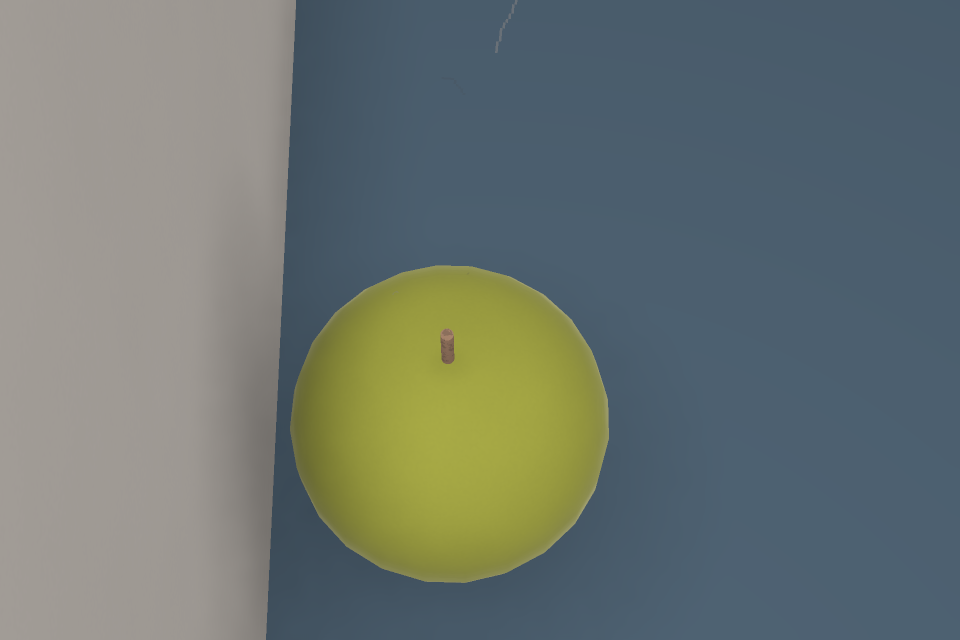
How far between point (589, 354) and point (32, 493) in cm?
14.6

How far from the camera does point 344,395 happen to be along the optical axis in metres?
0.235

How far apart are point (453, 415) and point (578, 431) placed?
27 millimetres

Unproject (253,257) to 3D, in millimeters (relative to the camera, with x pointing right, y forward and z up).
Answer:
(-51, 267, 14)

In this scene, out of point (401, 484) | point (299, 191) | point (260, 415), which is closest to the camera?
point (401, 484)

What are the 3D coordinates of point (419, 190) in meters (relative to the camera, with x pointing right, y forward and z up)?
(-0.016, 0.326, 0.035)

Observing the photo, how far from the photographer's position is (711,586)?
276 millimetres

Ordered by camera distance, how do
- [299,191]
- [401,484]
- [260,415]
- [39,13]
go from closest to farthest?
[39,13] → [401,484] → [260,415] → [299,191]

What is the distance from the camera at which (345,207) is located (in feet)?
1.062

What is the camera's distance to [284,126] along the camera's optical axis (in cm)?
32.4

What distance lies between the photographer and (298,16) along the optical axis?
0.355 meters

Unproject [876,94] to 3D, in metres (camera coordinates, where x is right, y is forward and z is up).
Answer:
(0.114, 0.343, 0.065)

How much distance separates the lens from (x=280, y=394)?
11.72 inches

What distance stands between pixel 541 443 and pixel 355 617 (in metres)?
0.071

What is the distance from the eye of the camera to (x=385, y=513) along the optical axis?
0.232 metres

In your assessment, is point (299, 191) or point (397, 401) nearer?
point (397, 401)

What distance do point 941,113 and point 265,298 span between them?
0.649ft

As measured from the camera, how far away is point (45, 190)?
0.131 m

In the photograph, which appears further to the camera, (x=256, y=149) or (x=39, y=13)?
(x=256, y=149)

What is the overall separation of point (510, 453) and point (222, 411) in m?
0.055

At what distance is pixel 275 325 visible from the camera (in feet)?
0.976

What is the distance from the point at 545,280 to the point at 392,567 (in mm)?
98

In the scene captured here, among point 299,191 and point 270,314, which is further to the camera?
point 299,191
